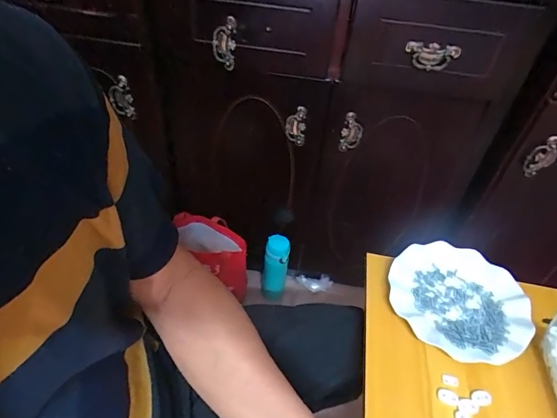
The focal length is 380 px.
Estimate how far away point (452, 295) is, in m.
0.513
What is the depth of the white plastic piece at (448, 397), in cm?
43.6
